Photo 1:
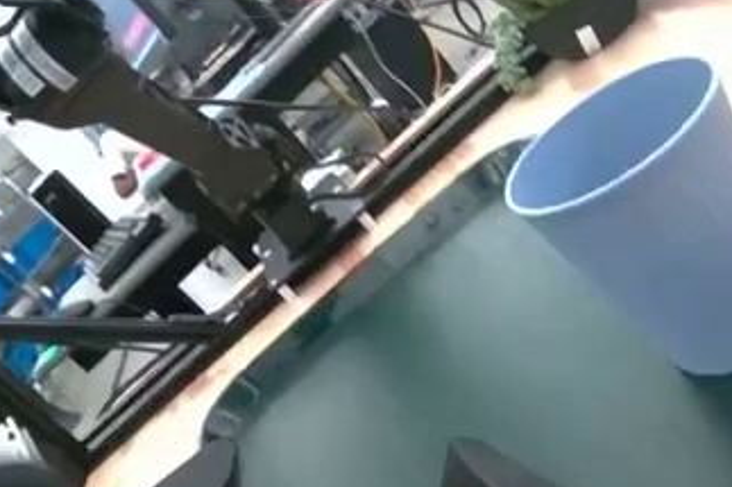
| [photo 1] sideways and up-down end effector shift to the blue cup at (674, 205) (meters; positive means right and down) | [0.13, -0.01] |
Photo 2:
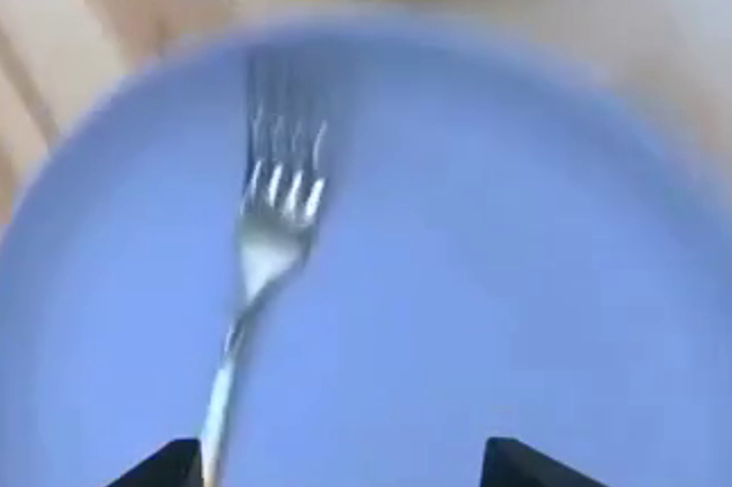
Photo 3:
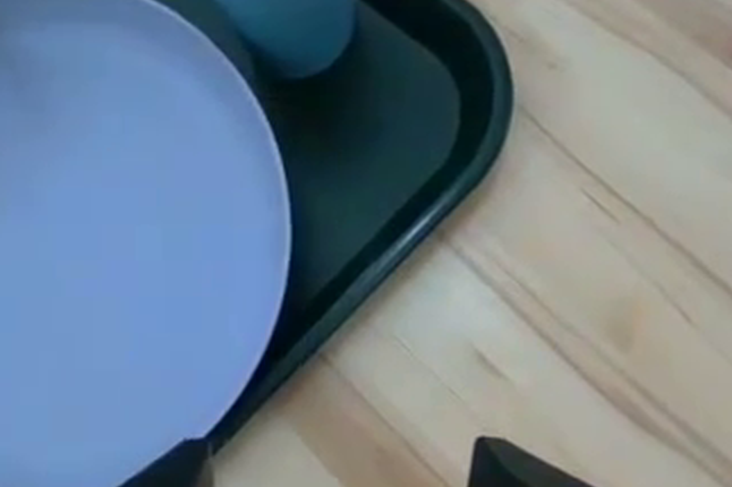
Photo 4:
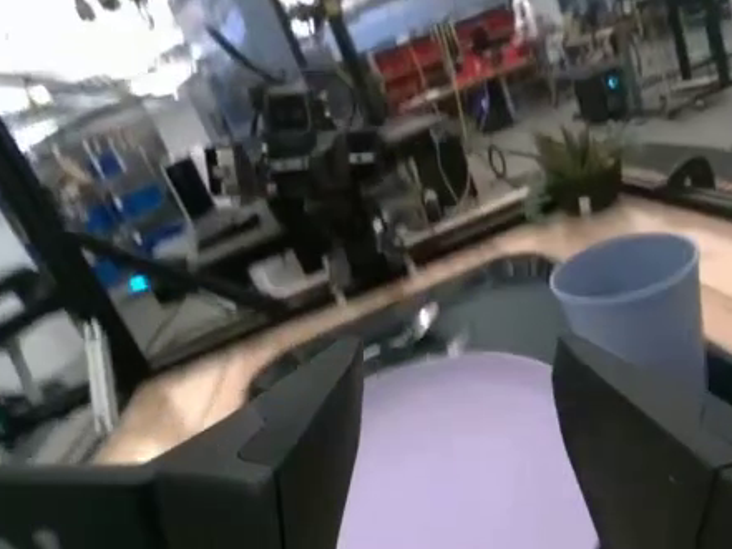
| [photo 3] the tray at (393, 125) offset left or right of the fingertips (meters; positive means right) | 0.05 |
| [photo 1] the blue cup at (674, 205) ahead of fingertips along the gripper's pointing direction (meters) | 0.15 |
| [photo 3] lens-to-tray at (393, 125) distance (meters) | 0.37 |
